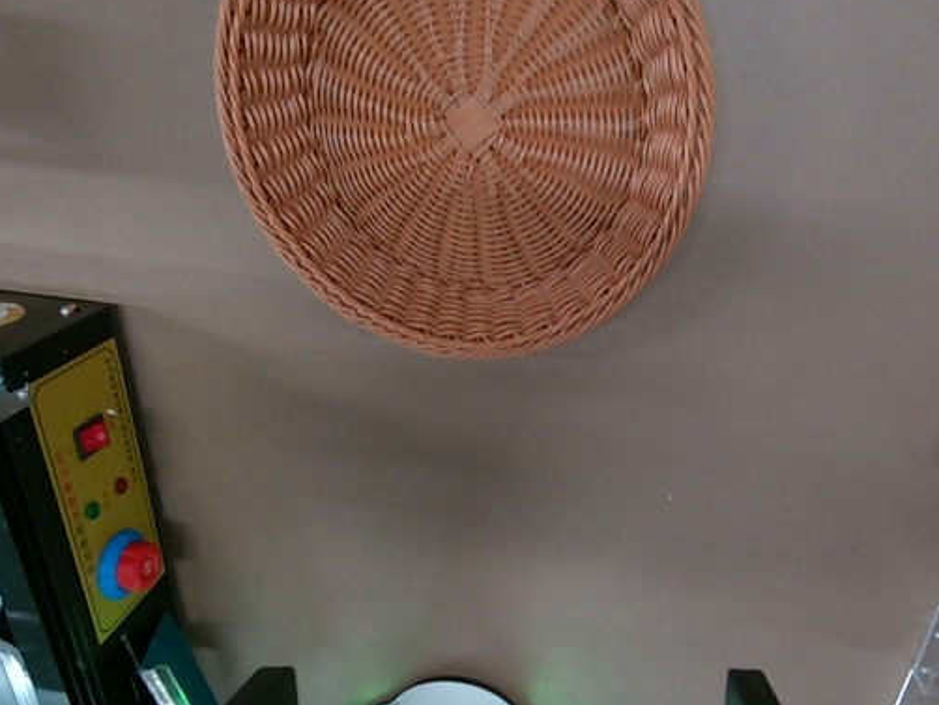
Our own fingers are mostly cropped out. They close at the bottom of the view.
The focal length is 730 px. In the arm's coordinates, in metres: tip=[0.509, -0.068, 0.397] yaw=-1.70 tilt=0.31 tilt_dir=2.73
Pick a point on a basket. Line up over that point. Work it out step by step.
Basket: pixel (464, 158)
Where the gripper would land: (597, 285)
Error right in the image ≈ -0.090 m
Error up in the image ≈ 0.077 m
Image right, in the arm's axes = (cos(yaw), sin(yaw)) = (cos(-1.70), sin(-1.70)) = (-0.129, -0.992)
Image up, in the arm's axes = (-sin(yaw), cos(yaw)) = (0.992, -0.129)
Move = error right × image right + error up × image up = -0.090 × (-0.129, -0.992) + 0.077 × (0.992, -0.129) = (0.088, 0.079) m
Target = tip + move = (0.509, -0.068) + (0.088, 0.079) = (0.597, 0.011) m
Length of the move = √(0.088² + 0.079²) = 0.118 m
Lined up already (within 0.02 m)? 0.118 ≥ 0.02, so no
